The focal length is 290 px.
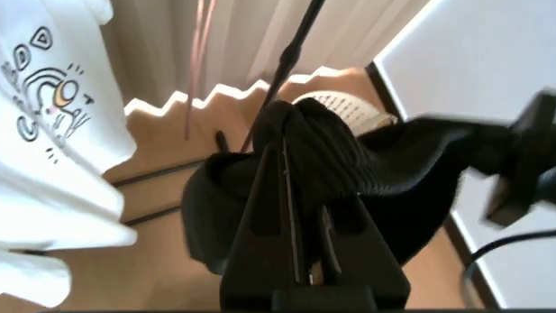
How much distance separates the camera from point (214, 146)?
1.304m

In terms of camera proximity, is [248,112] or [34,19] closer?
[34,19]

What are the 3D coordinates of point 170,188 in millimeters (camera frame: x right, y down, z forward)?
(-433, 130, 1182)

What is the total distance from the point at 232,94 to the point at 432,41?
95.2 cm

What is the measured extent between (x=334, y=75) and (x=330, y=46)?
0.321 m

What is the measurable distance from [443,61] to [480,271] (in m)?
0.995

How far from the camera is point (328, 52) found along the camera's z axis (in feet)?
4.582

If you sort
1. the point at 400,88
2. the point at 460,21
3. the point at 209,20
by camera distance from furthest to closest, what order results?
the point at 400,88 > the point at 460,21 > the point at 209,20

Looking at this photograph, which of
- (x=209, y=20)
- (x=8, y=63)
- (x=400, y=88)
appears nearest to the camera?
(x=8, y=63)

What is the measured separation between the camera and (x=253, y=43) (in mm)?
1128

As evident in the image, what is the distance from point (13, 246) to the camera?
422 millimetres

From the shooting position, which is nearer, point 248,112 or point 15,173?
point 15,173

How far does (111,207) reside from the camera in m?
0.728

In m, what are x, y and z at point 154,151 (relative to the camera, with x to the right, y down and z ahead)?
(-0.512, -0.023, 1.214)

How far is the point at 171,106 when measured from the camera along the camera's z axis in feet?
4.281

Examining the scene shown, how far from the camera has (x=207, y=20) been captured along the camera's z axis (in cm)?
94.7

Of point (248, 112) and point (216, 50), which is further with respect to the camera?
point (248, 112)

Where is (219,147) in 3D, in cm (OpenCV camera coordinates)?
(-26.0, -4.1, 130.4)

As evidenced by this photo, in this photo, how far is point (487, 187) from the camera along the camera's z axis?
129.8cm

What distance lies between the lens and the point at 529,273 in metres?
1.224

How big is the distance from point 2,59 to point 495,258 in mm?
1744

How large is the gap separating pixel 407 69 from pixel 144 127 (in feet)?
4.195

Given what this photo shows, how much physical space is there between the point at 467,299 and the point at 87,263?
164.7 cm
